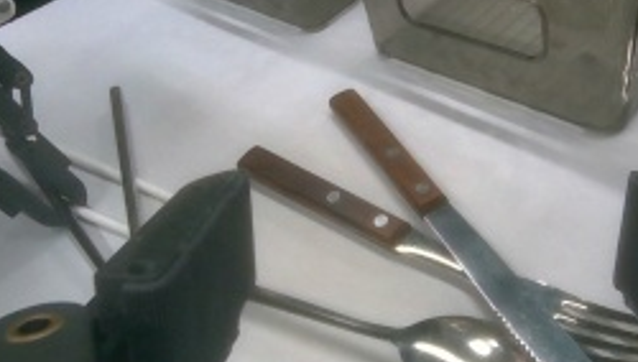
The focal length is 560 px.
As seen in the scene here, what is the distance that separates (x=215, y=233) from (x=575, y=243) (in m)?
0.167

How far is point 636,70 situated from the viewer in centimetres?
21.6

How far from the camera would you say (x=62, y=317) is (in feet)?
0.222

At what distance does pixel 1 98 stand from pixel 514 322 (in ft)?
0.791

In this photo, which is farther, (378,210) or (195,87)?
(195,87)

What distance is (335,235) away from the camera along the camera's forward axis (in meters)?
0.241

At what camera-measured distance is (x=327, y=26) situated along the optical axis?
36.2 cm

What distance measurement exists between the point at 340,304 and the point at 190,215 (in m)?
0.144

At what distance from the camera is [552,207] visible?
0.217 metres

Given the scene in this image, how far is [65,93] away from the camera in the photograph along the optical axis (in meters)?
0.392

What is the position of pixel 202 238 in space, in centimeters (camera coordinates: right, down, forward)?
(-1.5, 0.8, 7.6)

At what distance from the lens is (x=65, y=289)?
265 mm

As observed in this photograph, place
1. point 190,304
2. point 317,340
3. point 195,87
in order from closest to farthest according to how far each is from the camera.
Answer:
point 190,304 < point 317,340 < point 195,87

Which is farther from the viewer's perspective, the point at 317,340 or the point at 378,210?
the point at 378,210

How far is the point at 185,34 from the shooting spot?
40.8 centimetres

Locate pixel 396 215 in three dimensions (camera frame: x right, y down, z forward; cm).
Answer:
(3.4, 1.5, 23.8)

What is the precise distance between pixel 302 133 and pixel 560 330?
16.5cm
